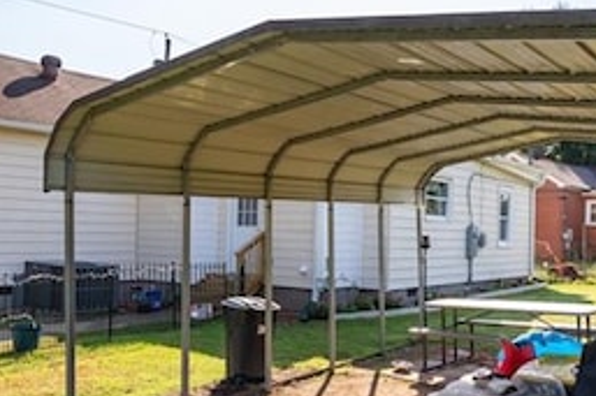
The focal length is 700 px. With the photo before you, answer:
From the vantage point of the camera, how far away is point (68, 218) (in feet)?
17.7

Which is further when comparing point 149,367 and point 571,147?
point 571,147

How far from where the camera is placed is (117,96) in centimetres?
517

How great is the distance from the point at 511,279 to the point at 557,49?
17.5m

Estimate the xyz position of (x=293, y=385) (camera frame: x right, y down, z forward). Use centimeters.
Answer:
(-9, 225, 828)

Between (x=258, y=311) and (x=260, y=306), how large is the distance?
73 mm

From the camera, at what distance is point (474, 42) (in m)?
4.22

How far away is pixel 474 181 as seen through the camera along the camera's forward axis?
18.8 metres

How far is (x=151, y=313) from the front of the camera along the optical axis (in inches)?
534

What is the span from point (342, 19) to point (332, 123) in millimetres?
2802

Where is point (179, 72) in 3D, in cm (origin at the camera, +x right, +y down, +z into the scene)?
(-86, -89, 493)

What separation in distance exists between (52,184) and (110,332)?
5917 millimetres

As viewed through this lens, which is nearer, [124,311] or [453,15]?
[453,15]

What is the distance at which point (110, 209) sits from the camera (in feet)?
50.0

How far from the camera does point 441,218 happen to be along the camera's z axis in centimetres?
1757

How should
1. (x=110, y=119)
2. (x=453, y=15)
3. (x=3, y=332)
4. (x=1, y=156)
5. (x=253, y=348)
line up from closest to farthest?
1. (x=453, y=15)
2. (x=110, y=119)
3. (x=253, y=348)
4. (x=3, y=332)
5. (x=1, y=156)

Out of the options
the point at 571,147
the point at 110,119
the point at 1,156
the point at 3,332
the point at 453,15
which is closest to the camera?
the point at 453,15

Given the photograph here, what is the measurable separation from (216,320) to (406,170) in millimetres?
5033

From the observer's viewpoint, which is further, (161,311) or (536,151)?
(536,151)

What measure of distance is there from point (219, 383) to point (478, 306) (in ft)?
11.5

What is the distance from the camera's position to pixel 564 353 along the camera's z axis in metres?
8.63

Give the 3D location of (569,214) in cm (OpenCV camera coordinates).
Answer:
(1151, 77, 3160)

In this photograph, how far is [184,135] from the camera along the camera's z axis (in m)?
6.31
